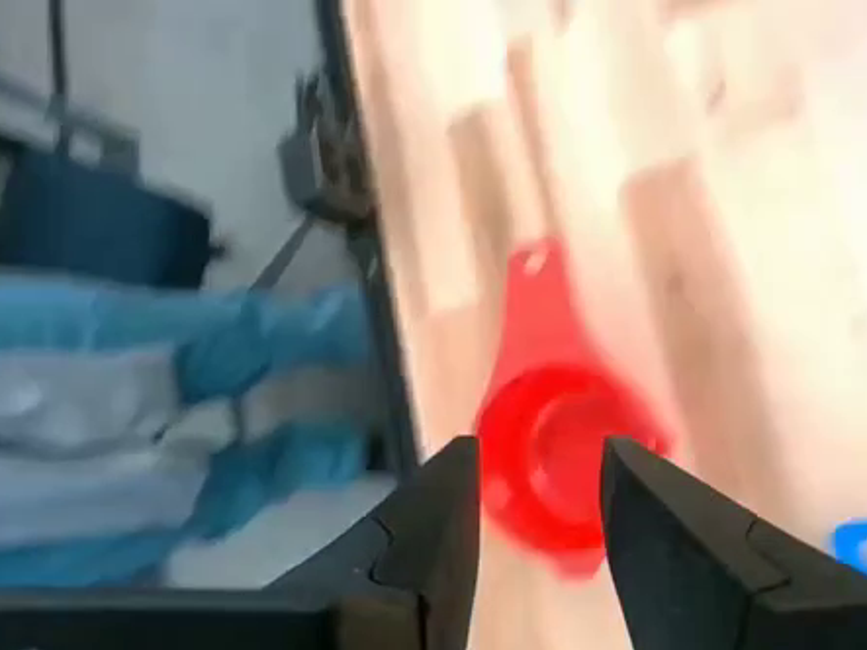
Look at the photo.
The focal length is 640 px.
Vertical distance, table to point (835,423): 0.00 m.
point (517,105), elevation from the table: 0.00 m.
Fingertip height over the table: 0.21 m.
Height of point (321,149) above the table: 0.05 m.
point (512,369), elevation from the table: 0.05 m.
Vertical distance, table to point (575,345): 0.05 m.
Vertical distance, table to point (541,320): 0.04 m.
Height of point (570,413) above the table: 0.03 m.
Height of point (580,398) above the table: 0.04 m.
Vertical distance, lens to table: 0.32 m.
